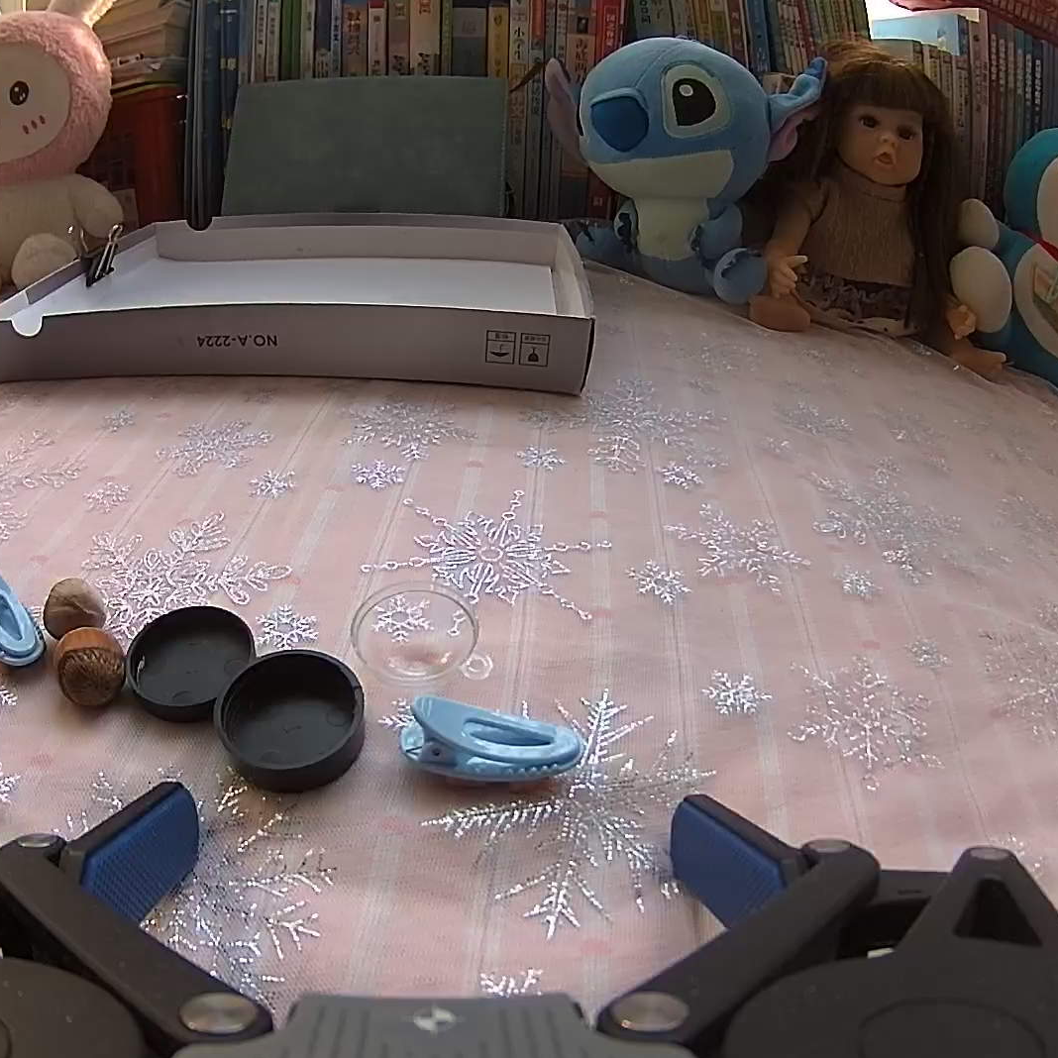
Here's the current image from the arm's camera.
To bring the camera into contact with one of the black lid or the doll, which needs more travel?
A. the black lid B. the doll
B
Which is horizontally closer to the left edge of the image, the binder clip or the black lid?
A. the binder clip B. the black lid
A
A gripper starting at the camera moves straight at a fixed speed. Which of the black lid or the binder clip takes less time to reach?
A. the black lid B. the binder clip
A
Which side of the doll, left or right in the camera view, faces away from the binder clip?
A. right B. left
A
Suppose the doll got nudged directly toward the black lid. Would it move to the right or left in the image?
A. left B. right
A
